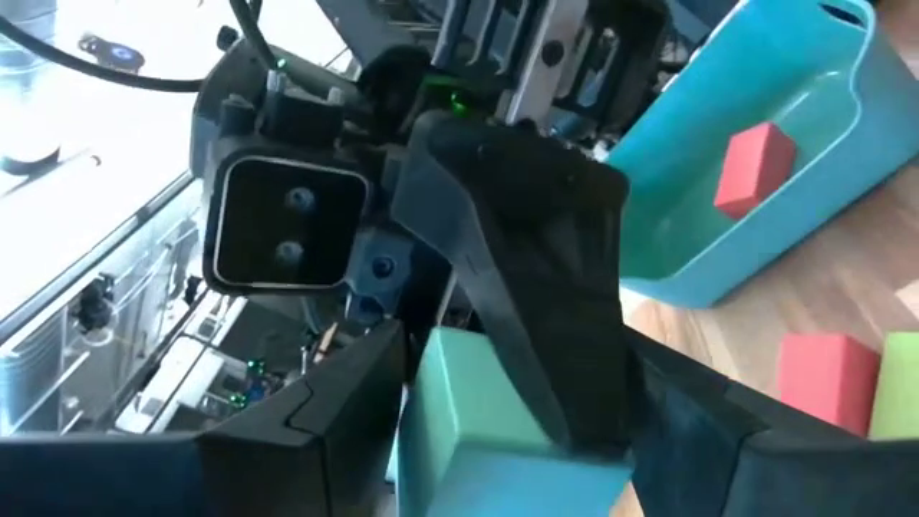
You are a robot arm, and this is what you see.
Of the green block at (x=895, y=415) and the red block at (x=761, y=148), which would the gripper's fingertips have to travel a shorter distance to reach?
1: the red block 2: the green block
2
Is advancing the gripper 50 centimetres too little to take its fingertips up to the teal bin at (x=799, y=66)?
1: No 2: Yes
1
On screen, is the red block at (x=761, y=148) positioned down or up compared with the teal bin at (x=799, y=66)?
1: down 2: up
1
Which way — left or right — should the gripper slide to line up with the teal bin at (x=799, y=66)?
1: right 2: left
1
